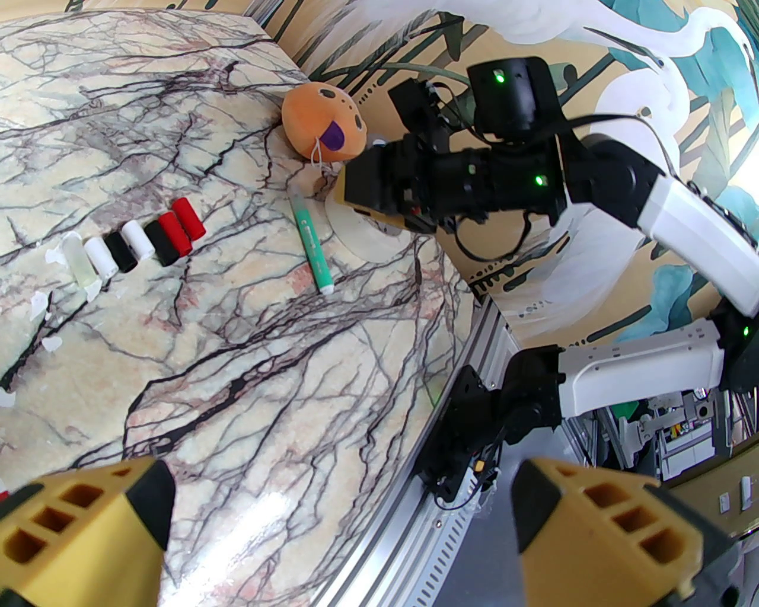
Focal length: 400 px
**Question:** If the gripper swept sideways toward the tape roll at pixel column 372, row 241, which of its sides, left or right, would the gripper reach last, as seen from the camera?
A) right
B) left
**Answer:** A) right

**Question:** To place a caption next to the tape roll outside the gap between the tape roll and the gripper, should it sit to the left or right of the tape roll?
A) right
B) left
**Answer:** A) right

